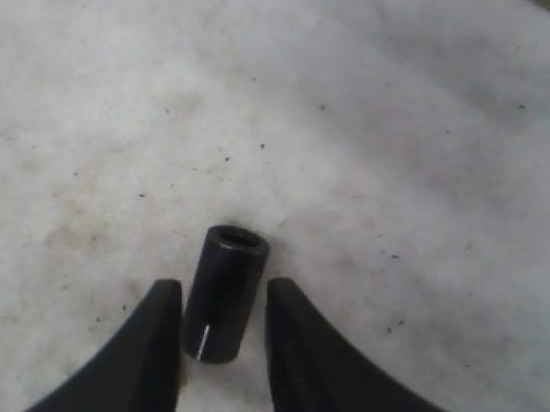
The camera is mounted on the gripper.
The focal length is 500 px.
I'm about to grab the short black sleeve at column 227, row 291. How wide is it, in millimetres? 17 millimetres
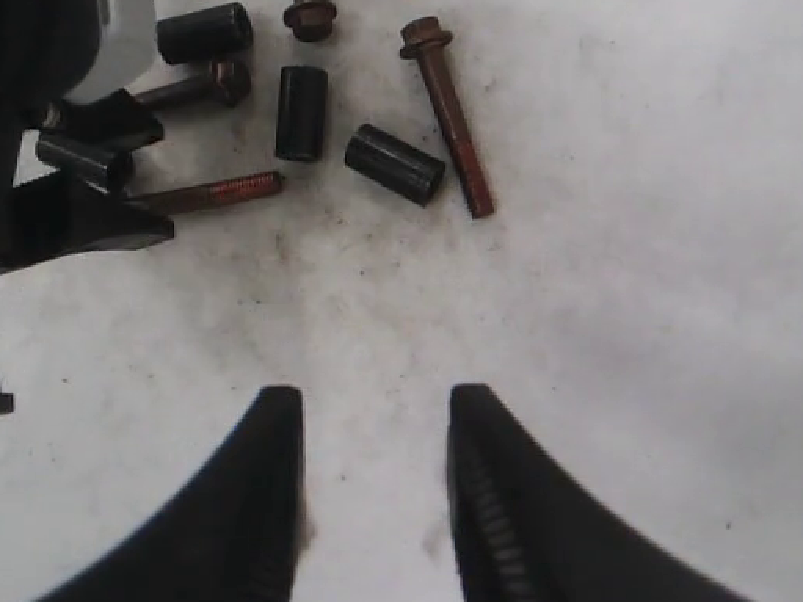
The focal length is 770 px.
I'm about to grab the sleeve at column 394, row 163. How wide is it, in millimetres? 17 millimetres
